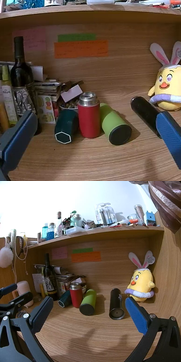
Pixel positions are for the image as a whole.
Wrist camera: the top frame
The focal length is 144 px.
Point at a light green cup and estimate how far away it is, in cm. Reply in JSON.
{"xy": [114, 123], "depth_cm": 35.4}
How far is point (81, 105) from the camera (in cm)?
36.7
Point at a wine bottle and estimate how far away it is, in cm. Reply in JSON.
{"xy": [21, 74], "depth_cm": 35.5}
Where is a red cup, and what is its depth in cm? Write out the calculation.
Position in the image: (88, 118)
Opposite edges: (78, 115), (99, 114)
Apparent size = √((99 − 78)² + (115 − 114)²) = 21 px
Physical size ≈ 5.8 cm
Distance = focal length × physical size / apparent size = 144 × 5.8 / 21 = 39.8 cm
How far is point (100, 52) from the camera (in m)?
0.563
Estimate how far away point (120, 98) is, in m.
0.609
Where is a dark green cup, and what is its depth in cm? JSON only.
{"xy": [66, 126], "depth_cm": 36.0}
